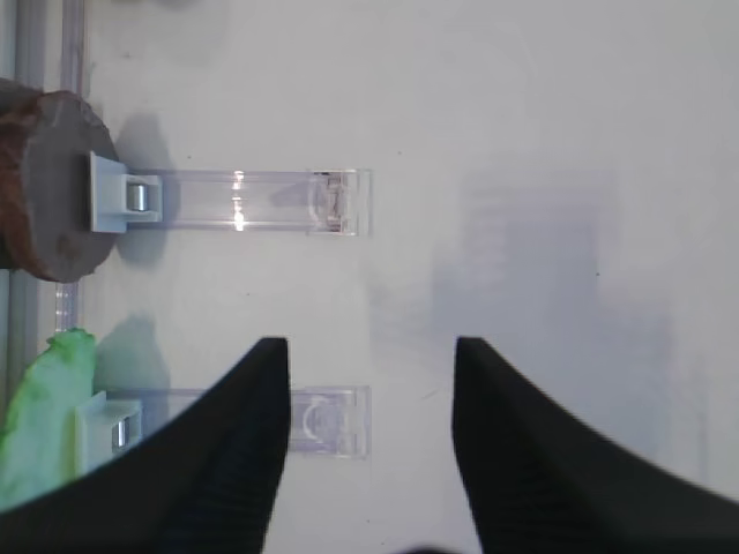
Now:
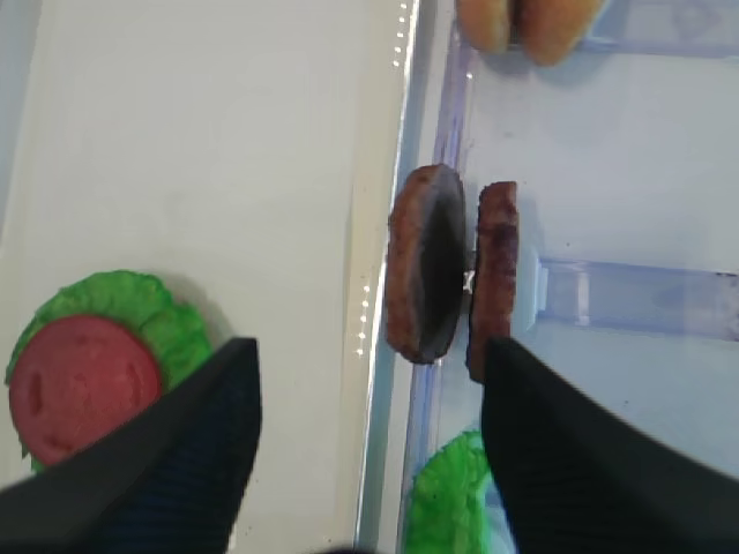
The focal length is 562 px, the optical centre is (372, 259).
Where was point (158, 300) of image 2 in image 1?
out of view
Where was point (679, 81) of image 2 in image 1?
out of view
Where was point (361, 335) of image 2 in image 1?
out of view
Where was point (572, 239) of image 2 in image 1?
[191, 151]
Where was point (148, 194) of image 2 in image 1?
out of view
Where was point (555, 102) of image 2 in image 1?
[168, 22]
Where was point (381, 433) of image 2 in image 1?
[26, 347]
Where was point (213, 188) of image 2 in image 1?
out of view
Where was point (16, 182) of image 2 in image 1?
out of view
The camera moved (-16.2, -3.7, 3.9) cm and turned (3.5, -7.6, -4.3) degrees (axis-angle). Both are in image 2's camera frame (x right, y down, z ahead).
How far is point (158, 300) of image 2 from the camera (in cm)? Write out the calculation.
In image 1: out of view, so can't triangulate
Depth by eye: about 30.7 cm
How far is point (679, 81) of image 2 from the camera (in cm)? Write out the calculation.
In image 1: out of view, so can't triangulate
Depth by eye: about 30.0 cm
